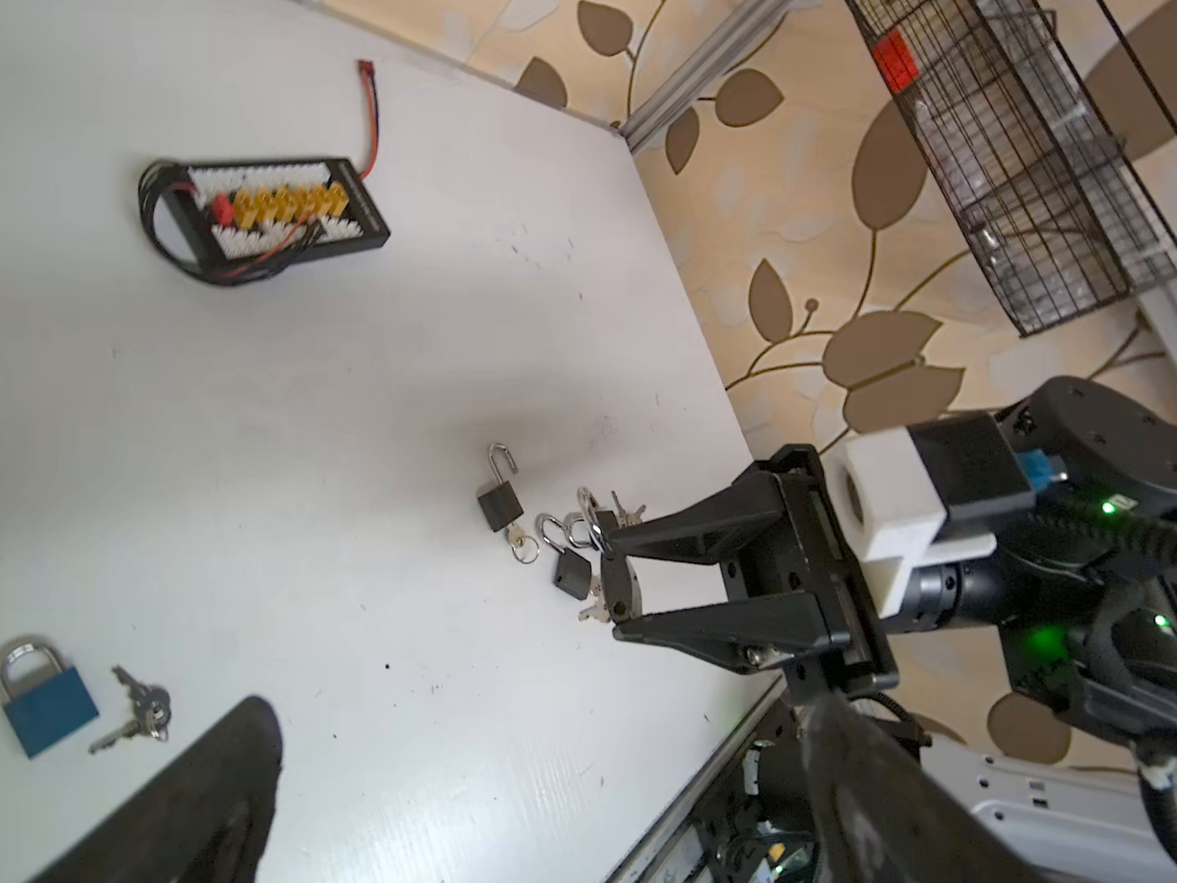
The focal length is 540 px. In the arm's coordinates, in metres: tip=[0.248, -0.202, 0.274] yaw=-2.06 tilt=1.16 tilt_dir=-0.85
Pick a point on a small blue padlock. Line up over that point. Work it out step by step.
Small blue padlock: pixel (53, 708)
Spot straight below the gripper: (203, 773)
Error right in the image ≈ -0.066 m
Error up in the image ≈ 0.022 m
Image right, in the arm's axes = (cos(yaw), sin(yaw)) = (cos(-2.06), sin(-2.06)) = (-0.470, -0.883)
Image up, in the arm's axes = (-sin(yaw), cos(yaw)) = (0.883, -0.470)
Move = error right × image right + error up × image up = -0.066 × (-0.470, -0.883) + 0.022 × (0.883, -0.470) = (0.050, 0.048) m
Goal = tip + move = (0.248, -0.202) + (0.050, 0.048) = (0.298, -0.154) m
Distance to move = √(0.050² + 0.048²) = 0.069 m
Lined up before moving (within 0.02 m)? 0.069 ≥ 0.02, so no
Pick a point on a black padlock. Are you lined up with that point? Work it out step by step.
Black padlock: pixel (501, 505)
Spot straight below the gripper: (203, 773)
Error right in the image ≈ 0.153 m
Error up in the image ≈ 0.165 m
Image right, in the arm's axes = (cos(yaw), sin(yaw)) = (cos(-2.06), sin(-2.06)) = (-0.470, -0.883)
Image up, in the arm's axes = (-sin(yaw), cos(yaw)) = (0.883, -0.470)
Move = error right × image right + error up × image up = 0.153 × (-0.470, -0.883) + 0.165 × (0.883, -0.470) = (0.074, -0.213) m
Goal = tip + move = (0.248, -0.202) + (0.074, -0.213) = (0.322, -0.415) m
Distance to move = √(0.074² + (-0.213)²) = 0.225 m
Lined up (within 0.02 m)? 0.225 ≥ 0.02, so no
